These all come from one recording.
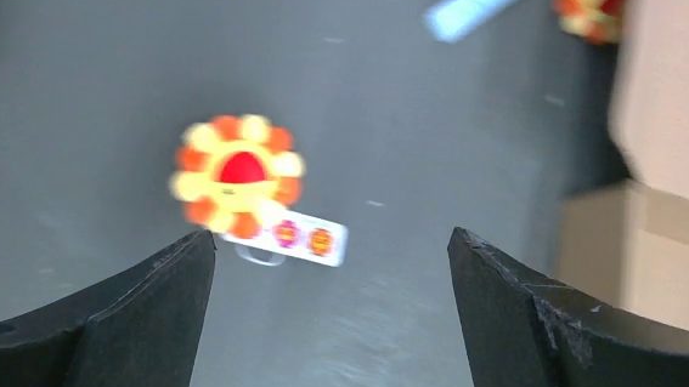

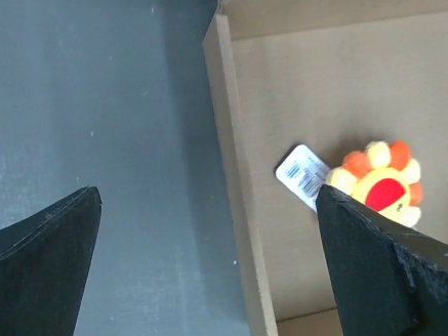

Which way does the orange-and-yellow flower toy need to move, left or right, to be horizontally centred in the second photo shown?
Left
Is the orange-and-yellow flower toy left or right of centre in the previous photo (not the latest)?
Left
